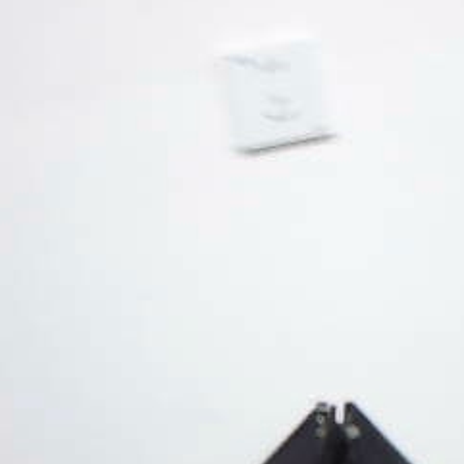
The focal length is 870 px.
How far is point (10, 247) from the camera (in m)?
0.80
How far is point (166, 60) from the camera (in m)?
0.80
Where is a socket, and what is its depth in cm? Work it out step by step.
Location: (278, 93)
Endpoints: (263, 42), (284, 148)
Size in pixels = sqrt((284 - 263)**2 + (148 - 42)**2) = 108 px
True size ~ 9.9 cm
Distance = focal length * true size / size in pixels = 870 * 9.9 / 108 = 79.8 cm
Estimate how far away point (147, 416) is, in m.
0.84
